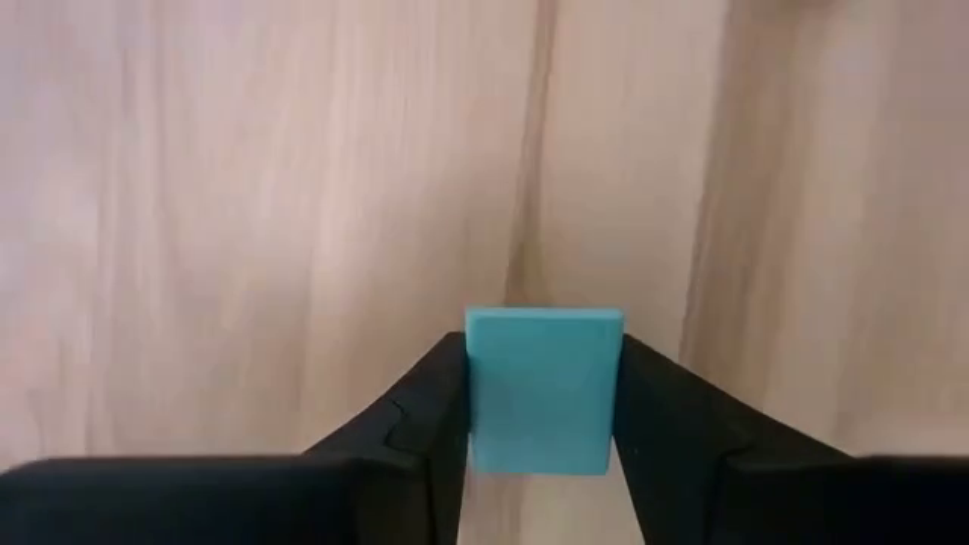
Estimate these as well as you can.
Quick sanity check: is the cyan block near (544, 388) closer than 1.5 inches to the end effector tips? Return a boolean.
True
